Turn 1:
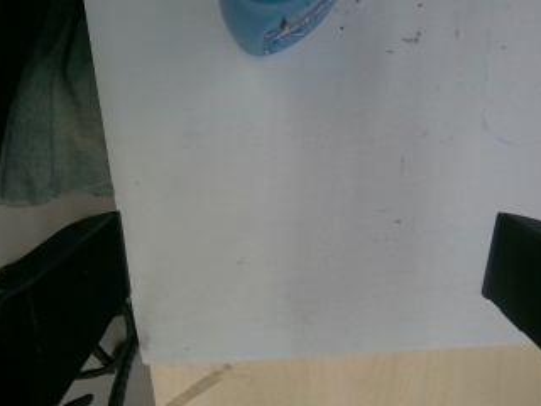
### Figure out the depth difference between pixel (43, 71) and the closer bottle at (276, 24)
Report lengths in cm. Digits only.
18.3

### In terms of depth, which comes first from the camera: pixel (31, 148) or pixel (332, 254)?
pixel (332, 254)

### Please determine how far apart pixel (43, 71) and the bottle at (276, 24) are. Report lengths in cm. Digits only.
29.5

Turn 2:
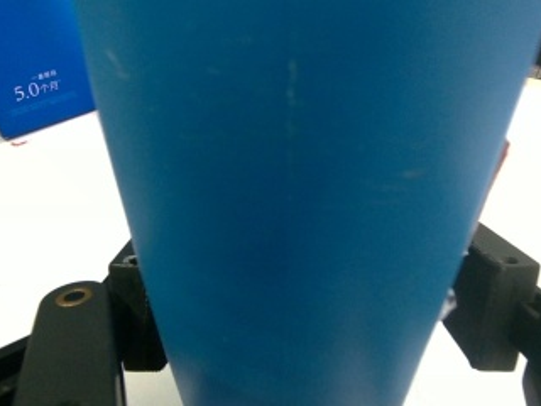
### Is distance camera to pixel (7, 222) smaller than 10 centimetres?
no

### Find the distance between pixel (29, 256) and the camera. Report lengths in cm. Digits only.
18.0

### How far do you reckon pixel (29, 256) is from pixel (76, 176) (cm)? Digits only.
7.0

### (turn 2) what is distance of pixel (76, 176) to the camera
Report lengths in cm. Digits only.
23.5

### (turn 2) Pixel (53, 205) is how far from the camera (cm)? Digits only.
21.2

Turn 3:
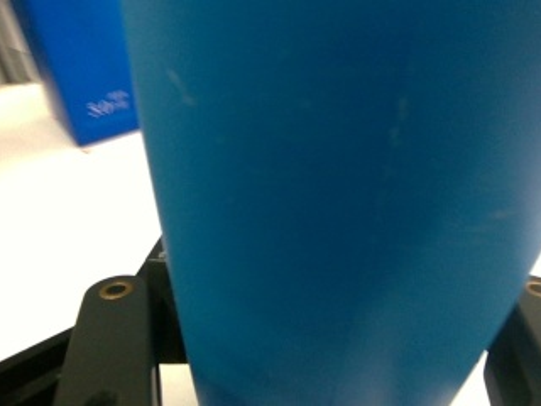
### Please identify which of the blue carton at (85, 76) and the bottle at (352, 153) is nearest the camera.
bottle

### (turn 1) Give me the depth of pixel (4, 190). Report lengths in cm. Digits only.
39.3

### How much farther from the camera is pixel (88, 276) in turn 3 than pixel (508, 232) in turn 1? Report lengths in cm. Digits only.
11.7

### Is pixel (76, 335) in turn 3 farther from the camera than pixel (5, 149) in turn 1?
no

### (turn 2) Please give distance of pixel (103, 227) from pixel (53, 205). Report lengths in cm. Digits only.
4.2

